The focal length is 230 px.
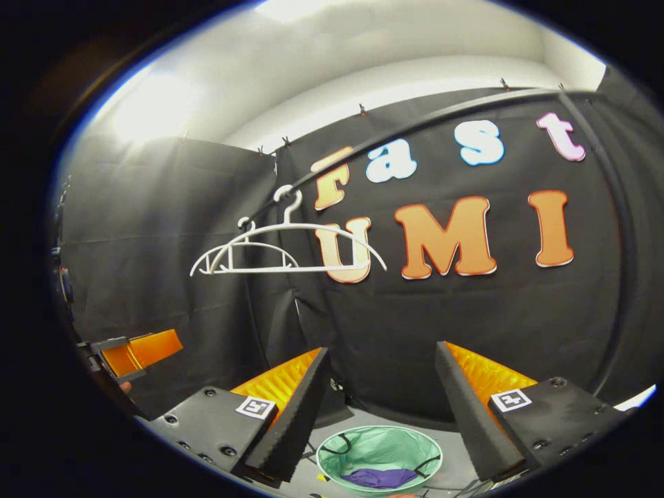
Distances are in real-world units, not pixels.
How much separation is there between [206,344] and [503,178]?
1.508m

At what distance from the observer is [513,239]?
0.584 m

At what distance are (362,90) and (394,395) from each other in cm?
240.4

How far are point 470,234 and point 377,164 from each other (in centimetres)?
54.8

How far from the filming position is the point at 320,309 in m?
1.213

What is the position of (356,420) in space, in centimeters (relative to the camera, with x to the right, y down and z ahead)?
(7.7, 120.9, 99.5)

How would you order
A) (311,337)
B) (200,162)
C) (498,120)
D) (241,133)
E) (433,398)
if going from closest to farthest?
(498,120), (433,398), (200,162), (311,337), (241,133)

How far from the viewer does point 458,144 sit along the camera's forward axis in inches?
27.64

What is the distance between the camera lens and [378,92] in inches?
50.08

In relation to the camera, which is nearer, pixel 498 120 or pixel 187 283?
pixel 498 120

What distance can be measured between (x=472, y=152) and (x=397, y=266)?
62.5cm

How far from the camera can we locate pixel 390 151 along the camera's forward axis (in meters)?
0.906

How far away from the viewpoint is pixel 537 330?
0.498m

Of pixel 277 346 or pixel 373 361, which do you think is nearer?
pixel 373 361

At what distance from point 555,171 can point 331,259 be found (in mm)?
1112

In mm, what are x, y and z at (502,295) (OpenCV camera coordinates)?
(602, 193, 609)

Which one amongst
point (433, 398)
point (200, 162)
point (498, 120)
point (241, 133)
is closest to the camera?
point (498, 120)

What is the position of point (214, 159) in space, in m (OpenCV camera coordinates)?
(-0.730, -0.589, 1.091)

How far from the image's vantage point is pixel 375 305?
97.5 centimetres

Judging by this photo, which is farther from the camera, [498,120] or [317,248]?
[317,248]

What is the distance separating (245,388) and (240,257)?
3.632ft

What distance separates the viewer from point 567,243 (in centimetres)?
43.8

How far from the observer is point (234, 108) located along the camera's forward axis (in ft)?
6.244
